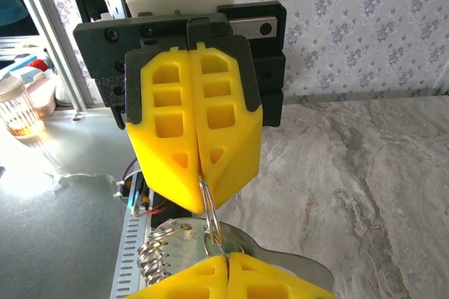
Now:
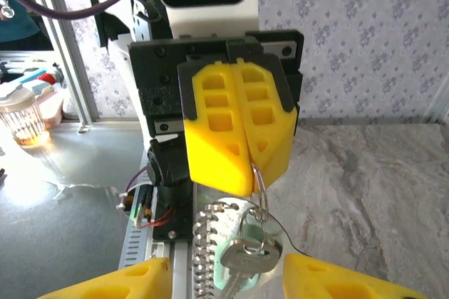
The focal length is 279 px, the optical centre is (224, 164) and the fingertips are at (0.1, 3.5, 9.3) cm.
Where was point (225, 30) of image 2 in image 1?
[193, 5]
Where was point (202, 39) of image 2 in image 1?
[161, 18]
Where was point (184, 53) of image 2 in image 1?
[140, 36]
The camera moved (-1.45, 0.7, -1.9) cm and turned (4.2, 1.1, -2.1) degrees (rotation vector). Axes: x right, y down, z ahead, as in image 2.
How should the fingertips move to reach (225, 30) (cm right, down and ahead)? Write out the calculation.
In image 1: (193, 5)
Lens distortion: small
Corrected for the turn = (193, 5) rotated by (-4.2, -1.1, 2.1) degrees = (194, 30)
Disparity in x = 194 - 225 = -31 px
Pixels from centre = 194 - 224 = -30 px
Depth = (focal length * move right - pixels from centre * move ahead) / disparity = (279 * (-1.45) - (-30) * (-1.9)) / (-31) = (-404.55 - 57) / (-31) = -461.55 / (-31) = 14.9 cm
Right of the camera = (x - centre x) * depth / focal length = (225 - 224) * 14.9 / 279 = 0.1 cm
Down from the camera = (y - centre y) * depth / focal length = (30 - 164) * 14.9 / 279 = -7.2 cm
Offset = (right, down, depth) - fingertips = (0.1, -7.2, 14.9) - (0.1, 3.5, 9.3) = (0.0, -10.7, 5.6) cm
Would the fingertips close on that exact spot? no
